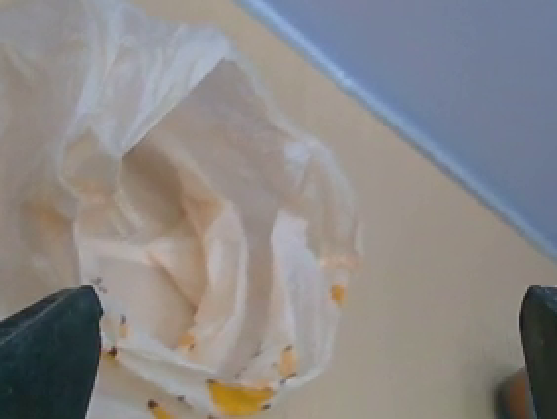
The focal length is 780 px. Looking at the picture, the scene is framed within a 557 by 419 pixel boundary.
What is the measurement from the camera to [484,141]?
3.312 ft

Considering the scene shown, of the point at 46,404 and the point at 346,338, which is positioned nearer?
the point at 46,404

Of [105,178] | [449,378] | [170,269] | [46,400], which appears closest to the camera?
[46,400]

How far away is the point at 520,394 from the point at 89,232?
48.8 centimetres

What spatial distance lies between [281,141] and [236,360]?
0.16 m

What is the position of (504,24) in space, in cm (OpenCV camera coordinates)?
(26.0, -21.5, 88.1)

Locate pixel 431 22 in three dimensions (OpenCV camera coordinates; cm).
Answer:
(17.5, -21.7, 88.6)

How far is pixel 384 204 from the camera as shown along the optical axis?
872 mm

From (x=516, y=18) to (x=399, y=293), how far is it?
0.35 meters

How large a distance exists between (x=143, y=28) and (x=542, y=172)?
0.80 meters

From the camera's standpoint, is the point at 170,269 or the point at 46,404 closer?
the point at 46,404

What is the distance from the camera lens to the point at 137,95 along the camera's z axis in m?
0.35

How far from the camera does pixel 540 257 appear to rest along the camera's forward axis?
1137 millimetres

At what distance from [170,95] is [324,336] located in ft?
0.92

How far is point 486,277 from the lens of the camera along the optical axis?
97.0 centimetres

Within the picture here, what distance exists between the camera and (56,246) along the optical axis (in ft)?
1.19

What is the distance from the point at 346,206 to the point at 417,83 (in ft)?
1.17

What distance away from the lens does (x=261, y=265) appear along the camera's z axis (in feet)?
1.96

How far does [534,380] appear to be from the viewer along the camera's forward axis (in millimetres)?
142

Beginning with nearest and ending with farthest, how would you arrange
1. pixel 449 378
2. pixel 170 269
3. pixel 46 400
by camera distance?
pixel 46 400, pixel 170 269, pixel 449 378

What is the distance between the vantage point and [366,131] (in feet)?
3.04

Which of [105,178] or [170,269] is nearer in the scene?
[105,178]

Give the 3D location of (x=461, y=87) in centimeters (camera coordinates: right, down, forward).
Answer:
(22.5, -15.2, 95.1)
